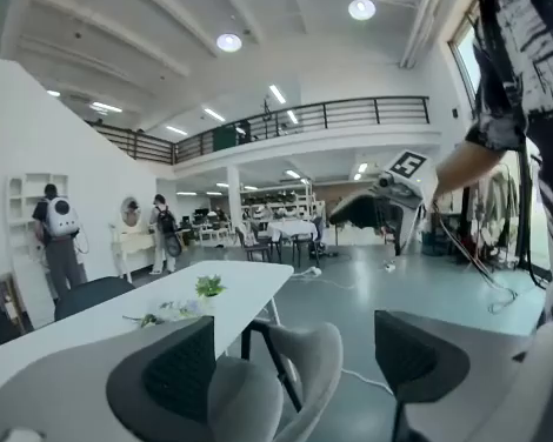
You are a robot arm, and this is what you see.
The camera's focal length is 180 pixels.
In this photo, does the spot at pixel [280, 372] lie less than 1.3 meters from the point the shot was taken from? Reply YES or NO.
YES
In this photo, does the spot at pixel [164, 225] lie less than 7 meters from the point the shot was taken from? Reply YES or NO.
YES
In this photo, does the spot at pixel [367, 88] lie less than 2 meters from the point the shot was taken from? Reply YES or NO.
NO
In this photo, does the spot at pixel [338, 80] lie less than 1.7 meters from the point the shot was taken from? Reply YES or NO.
NO
